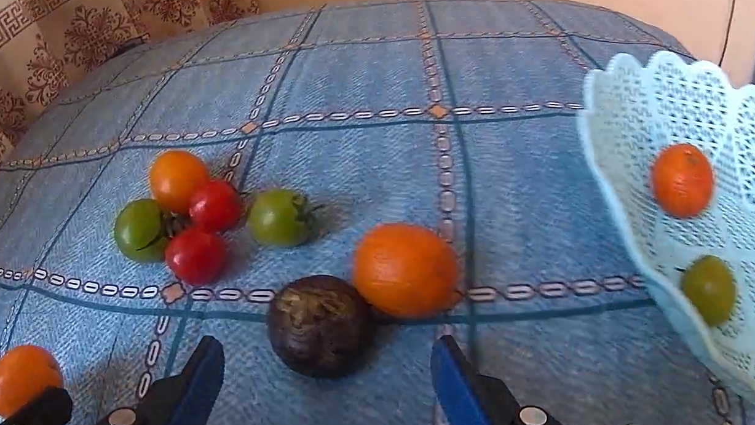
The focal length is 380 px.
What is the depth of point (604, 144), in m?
0.133
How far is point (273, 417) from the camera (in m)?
0.132
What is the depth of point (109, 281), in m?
0.191
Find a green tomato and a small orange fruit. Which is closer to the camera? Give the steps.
Green tomato: at (282, 217), depth ≈ 16.4 cm
Small orange fruit: at (405, 269), depth ≈ 12.5 cm
Compare the depths: 12.5 < 16.4
Closer to the camera: small orange fruit
